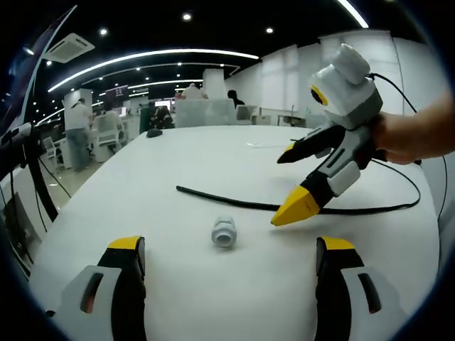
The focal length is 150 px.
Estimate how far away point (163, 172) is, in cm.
28.9
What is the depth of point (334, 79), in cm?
10.1
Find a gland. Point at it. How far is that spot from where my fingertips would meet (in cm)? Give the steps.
Where the fingertips would meet: at (234, 242), depth: about 11.6 cm
Gland: at (224, 231), depth: about 13.0 cm
Ahead = object depth - fingertip depth = 13.0 - 11.6 = 1.4 cm
Right of the fingertips: about -0.9 cm
Down from the fingertips: about -0.4 cm
Total distance = sqrt(ahead^2 + right^2 + down^2) = sqrt(1.4^2 + (-0.9)^2 + (-0.4)^2) = 1.7 cm
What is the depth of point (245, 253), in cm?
12.5
